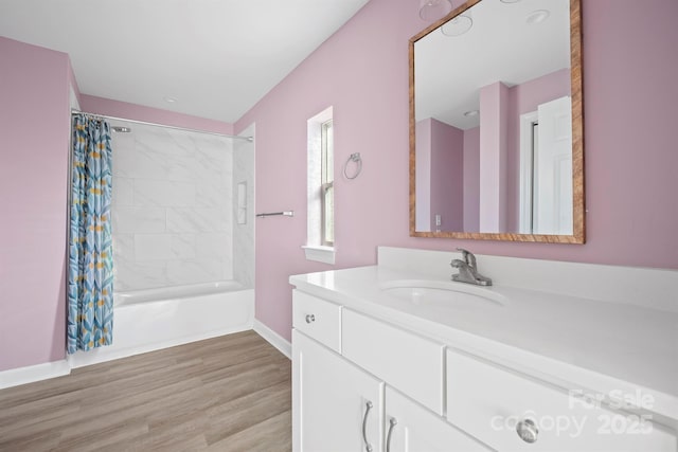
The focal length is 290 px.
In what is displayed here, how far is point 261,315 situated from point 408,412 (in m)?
2.40

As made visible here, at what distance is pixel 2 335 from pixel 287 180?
2.22m

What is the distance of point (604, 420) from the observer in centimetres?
45

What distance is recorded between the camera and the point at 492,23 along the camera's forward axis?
3.71 ft

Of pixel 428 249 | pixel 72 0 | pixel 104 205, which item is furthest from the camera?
pixel 104 205

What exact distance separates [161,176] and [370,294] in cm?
330

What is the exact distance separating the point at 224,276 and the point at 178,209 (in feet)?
3.23

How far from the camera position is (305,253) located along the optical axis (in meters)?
2.24

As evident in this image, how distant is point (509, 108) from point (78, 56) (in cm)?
294

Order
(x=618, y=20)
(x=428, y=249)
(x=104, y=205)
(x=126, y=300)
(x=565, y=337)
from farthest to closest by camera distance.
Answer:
(x=126, y=300), (x=104, y=205), (x=428, y=249), (x=618, y=20), (x=565, y=337)

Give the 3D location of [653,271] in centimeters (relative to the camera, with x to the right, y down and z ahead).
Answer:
(83, 12, 77)

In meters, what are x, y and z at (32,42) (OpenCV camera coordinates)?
(-2.14, -1.28, 2.04)

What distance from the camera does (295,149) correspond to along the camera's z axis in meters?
2.40

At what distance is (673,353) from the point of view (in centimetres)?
50

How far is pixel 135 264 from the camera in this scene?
10.4 feet

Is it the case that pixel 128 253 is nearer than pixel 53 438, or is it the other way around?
pixel 53 438

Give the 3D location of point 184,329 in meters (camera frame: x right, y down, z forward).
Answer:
(-1.43, 0.96, 2.71)

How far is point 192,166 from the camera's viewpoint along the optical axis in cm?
352

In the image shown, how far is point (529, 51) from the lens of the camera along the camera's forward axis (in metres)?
1.03

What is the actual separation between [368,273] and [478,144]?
708mm

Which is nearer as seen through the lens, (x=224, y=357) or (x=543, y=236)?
(x=543, y=236)

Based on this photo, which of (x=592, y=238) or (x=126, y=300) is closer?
(x=592, y=238)

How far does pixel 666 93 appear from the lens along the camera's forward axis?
0.76 metres
